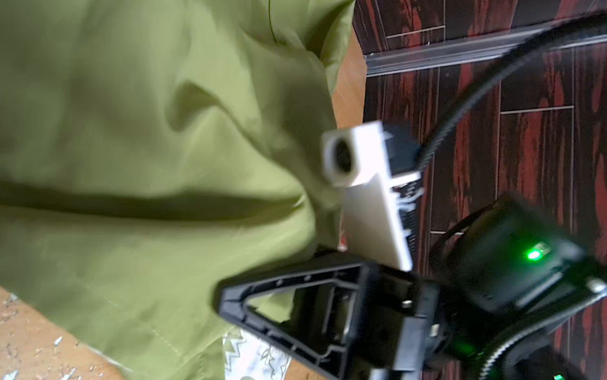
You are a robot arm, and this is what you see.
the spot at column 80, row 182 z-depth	12.4 centimetres.
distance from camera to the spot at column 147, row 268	12.9 centimetres.
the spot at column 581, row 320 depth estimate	57.9 centimetres.
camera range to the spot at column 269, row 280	16.6 centimetres.
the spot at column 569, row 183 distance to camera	63.7 centimetres.
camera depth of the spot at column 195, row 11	14.8 centimetres.
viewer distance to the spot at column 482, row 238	20.8 centimetres.
